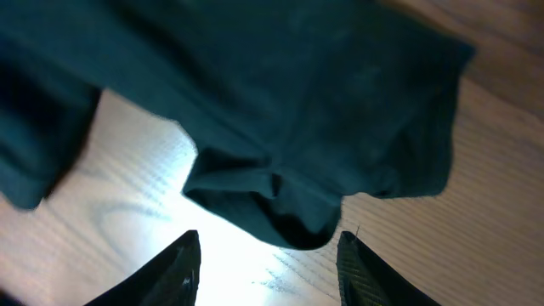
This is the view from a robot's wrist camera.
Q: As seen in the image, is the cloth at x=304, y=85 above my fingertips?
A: yes
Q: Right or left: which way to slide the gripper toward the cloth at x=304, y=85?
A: right
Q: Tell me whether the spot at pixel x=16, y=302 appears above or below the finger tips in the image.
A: below
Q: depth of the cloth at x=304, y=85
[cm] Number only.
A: 19.1
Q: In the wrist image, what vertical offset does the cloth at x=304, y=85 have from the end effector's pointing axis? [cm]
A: up: 3.3
